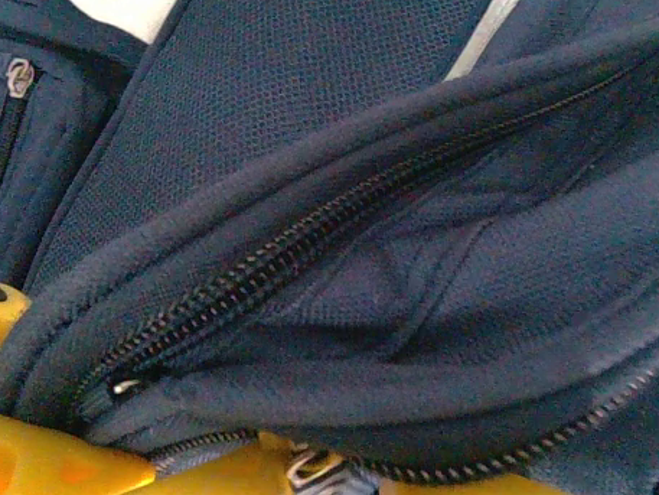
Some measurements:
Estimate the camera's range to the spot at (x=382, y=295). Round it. 0.08 m
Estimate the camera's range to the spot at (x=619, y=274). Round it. 0.08 m
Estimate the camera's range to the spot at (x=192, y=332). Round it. 0.08 m
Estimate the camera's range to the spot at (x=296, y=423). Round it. 0.07 m
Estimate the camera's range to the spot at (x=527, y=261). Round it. 0.08 m
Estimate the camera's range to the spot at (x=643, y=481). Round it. 0.10 m
